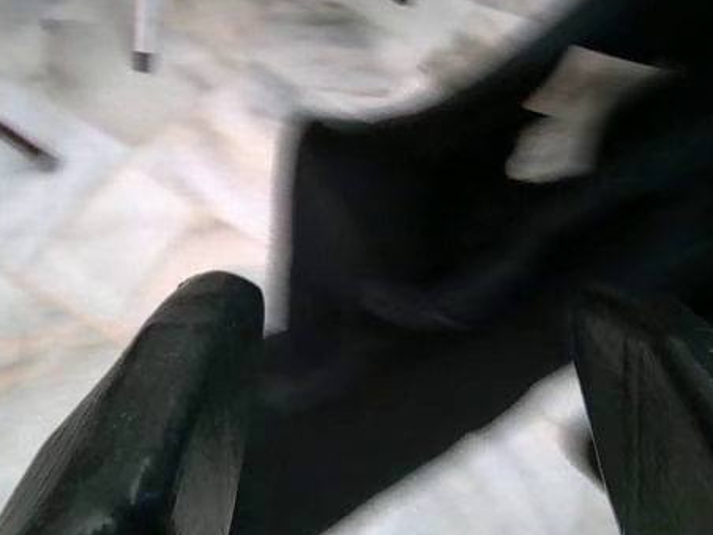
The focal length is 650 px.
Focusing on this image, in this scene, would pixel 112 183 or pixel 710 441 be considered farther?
pixel 112 183

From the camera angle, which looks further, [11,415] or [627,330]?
[11,415]

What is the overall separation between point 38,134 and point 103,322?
1.076 feet

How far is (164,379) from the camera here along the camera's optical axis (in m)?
0.065

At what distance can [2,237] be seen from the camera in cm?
85.8

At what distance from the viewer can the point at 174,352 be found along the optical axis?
0.228 ft

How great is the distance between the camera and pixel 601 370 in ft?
0.278

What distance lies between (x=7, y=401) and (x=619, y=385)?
0.827m

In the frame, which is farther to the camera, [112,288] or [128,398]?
[112,288]

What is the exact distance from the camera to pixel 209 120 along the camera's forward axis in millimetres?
1065

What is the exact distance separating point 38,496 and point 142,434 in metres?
0.010

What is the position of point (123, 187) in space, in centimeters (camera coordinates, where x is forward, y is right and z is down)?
(94.6, -34.3, -11.8)

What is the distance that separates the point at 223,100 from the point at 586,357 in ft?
3.574

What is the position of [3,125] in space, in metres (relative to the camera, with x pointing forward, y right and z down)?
(0.860, -0.473, -0.191)

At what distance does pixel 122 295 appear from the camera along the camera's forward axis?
0.858 meters

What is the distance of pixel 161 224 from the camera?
0.930m

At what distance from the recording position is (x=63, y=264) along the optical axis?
2.823ft
